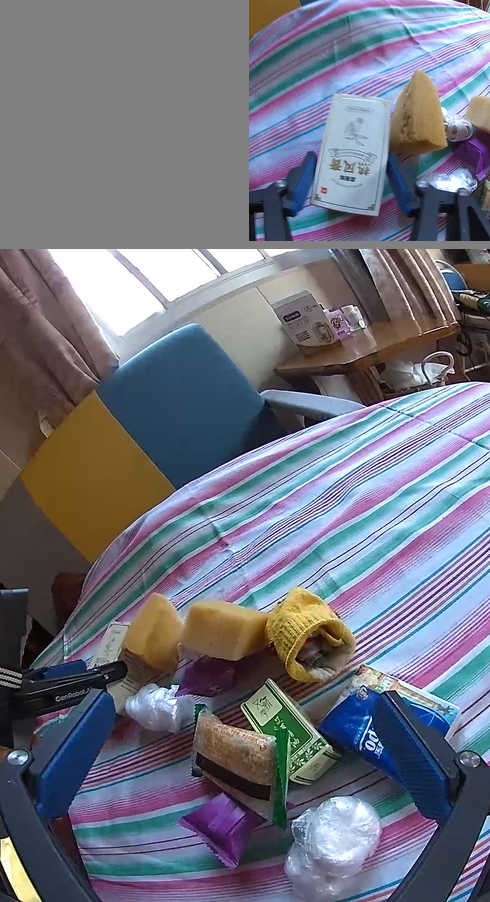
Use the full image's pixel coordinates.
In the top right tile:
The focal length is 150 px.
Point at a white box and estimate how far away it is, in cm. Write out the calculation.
Location: (354, 154)
Edge pixels: (320, 148), (387, 159)
Apparent span = √((387 − 320)² + (159 − 148)²) = 68 px
Real span ≈ 5.3 cm
Distance = focal length × real span ÷ apparent span = 150 × 5.3 ÷ 68 = 11.7 cm
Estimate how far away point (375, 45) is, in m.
0.201
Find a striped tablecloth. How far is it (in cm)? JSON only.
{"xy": [354, 46], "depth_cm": 20.0}
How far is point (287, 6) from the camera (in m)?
0.482
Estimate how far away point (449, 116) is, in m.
0.138
